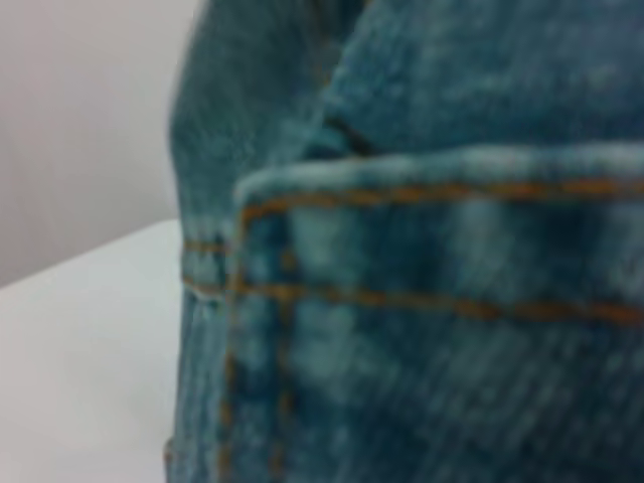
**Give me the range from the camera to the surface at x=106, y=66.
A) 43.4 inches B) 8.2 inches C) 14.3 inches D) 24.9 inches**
D)

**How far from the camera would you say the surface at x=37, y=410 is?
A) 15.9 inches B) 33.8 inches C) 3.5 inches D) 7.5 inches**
A)

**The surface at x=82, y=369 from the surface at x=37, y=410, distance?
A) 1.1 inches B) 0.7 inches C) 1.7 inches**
C)

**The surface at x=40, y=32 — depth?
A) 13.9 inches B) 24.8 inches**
B)

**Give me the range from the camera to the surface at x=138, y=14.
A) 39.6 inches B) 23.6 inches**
B)

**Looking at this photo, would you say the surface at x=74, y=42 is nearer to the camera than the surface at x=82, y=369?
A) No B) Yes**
A)

